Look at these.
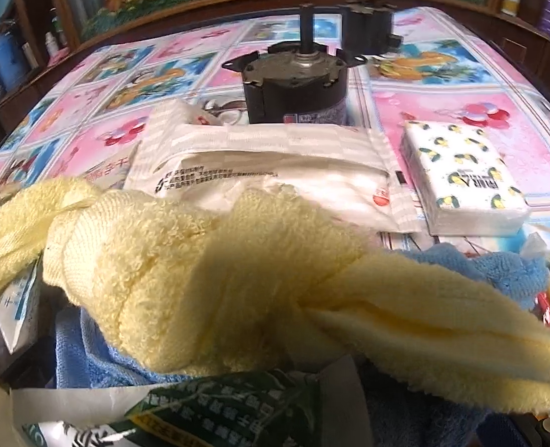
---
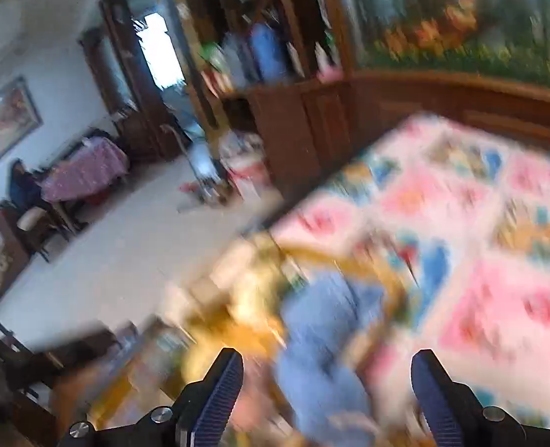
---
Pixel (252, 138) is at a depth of 1.960 m.
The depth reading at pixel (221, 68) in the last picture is 1.778 m.
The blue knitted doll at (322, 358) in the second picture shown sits 0.210 m from the camera.
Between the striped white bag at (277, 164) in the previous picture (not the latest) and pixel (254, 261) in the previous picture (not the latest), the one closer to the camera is pixel (254, 261) in the previous picture (not the latest).
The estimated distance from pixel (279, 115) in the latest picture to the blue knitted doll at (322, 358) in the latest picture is 1.560 m.
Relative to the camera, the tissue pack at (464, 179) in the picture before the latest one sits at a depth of 0.127 m.
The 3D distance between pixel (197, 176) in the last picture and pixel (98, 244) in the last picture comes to 1.223 m.
